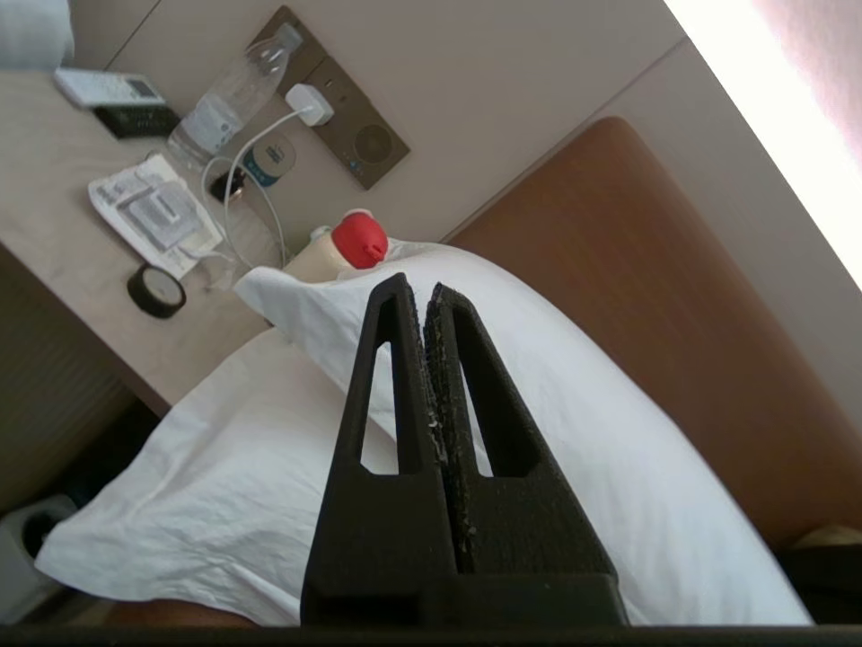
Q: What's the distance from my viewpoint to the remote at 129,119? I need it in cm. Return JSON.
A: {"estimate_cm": 79.3}
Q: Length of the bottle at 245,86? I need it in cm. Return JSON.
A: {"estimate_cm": 24.9}
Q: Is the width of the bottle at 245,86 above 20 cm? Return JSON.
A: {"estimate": false}
